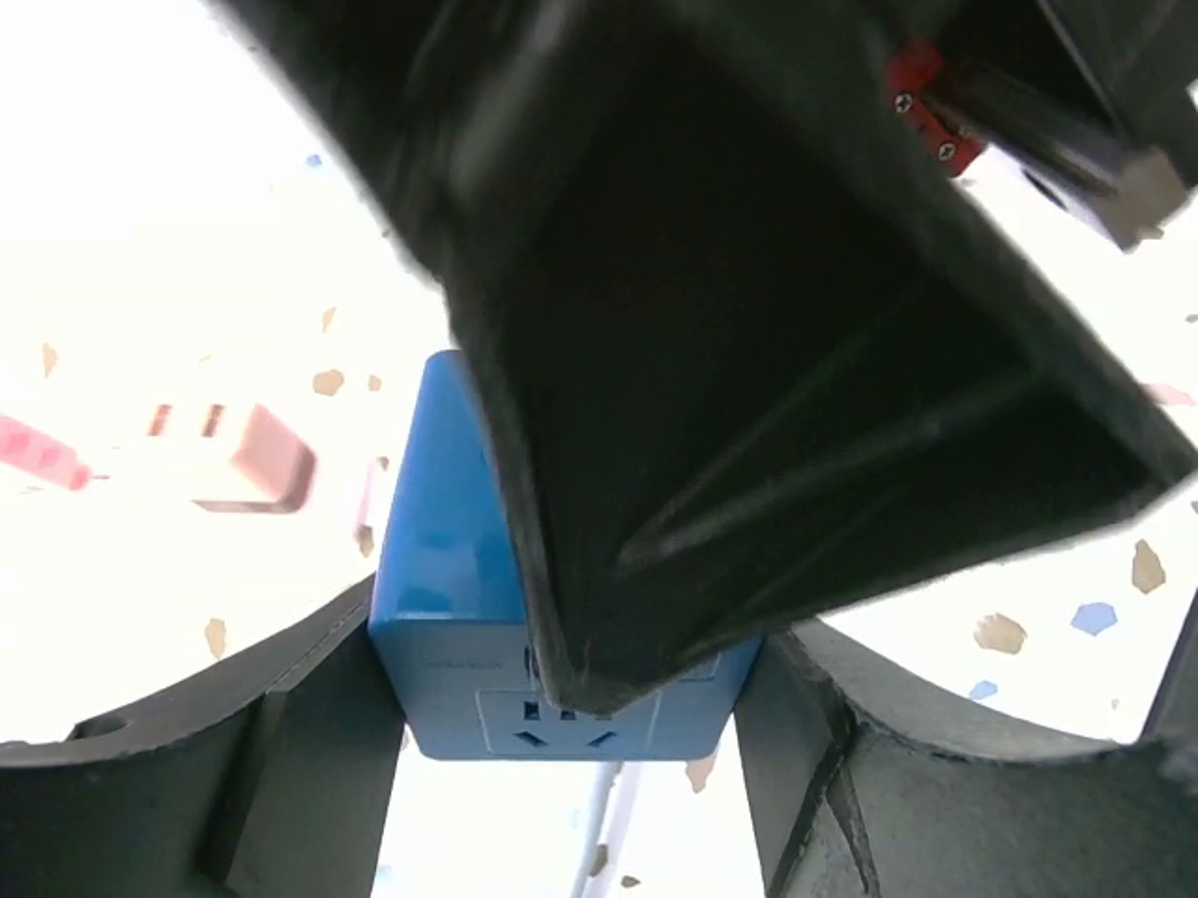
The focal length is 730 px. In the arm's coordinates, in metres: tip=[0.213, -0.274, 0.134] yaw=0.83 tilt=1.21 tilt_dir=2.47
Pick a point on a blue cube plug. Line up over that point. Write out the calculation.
Blue cube plug: pixel (446, 612)
Spot straight below the gripper: (636, 641)
Error right in the image ~ -0.008 m
Error up in the image ~ -0.014 m, after correcting for the viewing angle (in raw pixels, the point is above the landing spot)
Image right, in the arm's axes = (cos(yaw), sin(yaw)) = (cos(0.83), sin(0.83)) = (0.675, 0.738)
Image up, in the arm's axes = (-sin(yaw), cos(yaw)) = (-0.738, 0.675)
Move = error right * image right + error up * image up = -0.008 * (0.675, 0.738) + (-0.014) * (-0.738, 0.675) = (0.005, -0.015) m
New position = tip + move = (0.213, -0.274) + (0.005, -0.015) = (0.218, -0.289) m
Length of the move = sqrt(0.005**2 + (-0.015)**2) = 0.016 m
Already lined up (within 0.02 m)? 0.016 < 0.02, so yes
